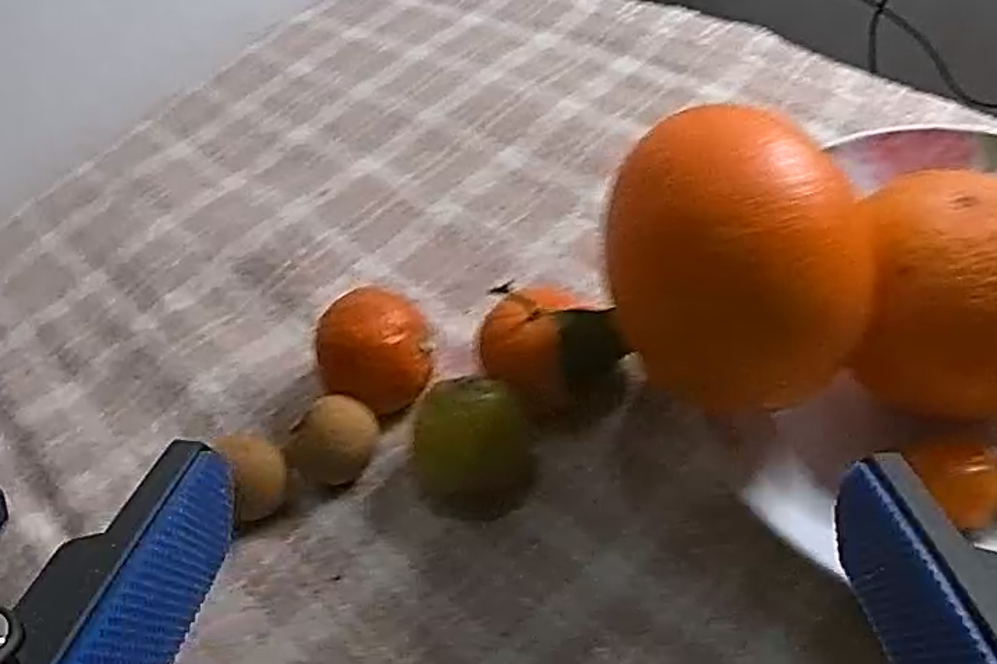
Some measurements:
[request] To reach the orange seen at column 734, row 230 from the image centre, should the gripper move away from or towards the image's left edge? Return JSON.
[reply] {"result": "away from"}
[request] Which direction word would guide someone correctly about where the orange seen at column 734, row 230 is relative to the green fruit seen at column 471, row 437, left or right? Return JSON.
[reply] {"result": "right"}
